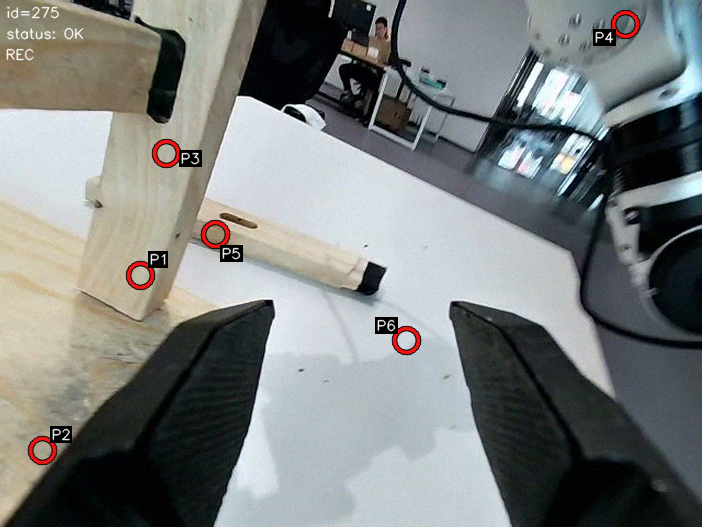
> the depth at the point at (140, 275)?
18.7 centimeters
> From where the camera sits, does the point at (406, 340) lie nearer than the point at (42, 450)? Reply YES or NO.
NO
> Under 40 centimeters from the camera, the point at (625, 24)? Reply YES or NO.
YES
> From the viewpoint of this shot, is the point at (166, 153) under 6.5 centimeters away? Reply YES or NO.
NO
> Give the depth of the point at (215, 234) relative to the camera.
27.0 centimeters
